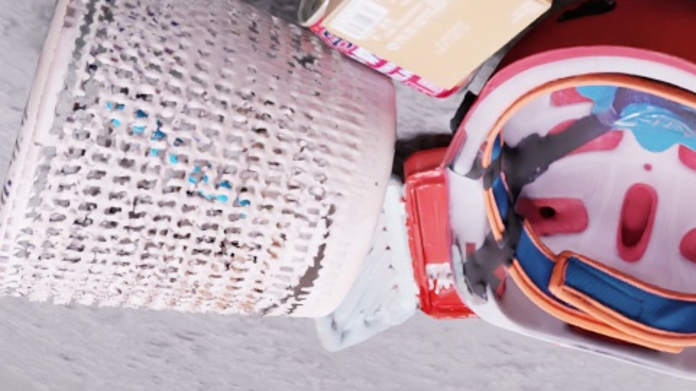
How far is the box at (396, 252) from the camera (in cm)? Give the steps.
Endpoints: (446, 147), (326, 349)
Actual span ~ 16.3 cm
Span in the image = sqrt((446 - 326)**2 + (349 - 147)**2) = 235 px
Focal length ~ 1330 px
Distance = focal length * actual span / span in the image = 1330 * 16.3 / 235 = 92.3 cm
